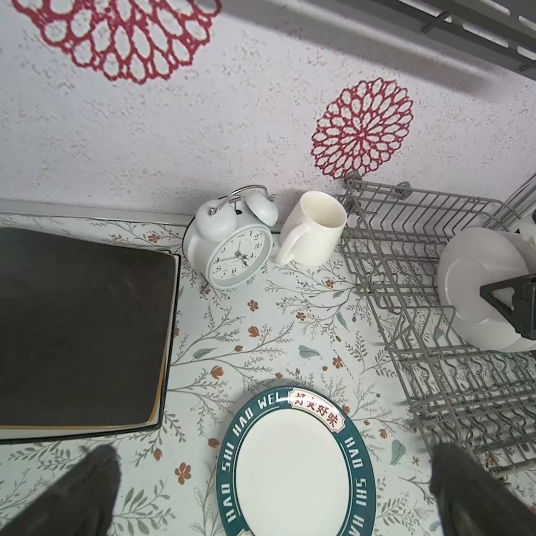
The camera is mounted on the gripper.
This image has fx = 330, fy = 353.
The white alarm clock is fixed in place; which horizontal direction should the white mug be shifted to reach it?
left
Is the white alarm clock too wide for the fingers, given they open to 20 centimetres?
no
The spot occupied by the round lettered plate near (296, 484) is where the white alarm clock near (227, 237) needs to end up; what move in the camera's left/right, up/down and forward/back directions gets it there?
7.5 centimetres to the right / 24.8 centimetres down / 1.2 centimetres back
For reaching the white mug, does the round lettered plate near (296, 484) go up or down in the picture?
up
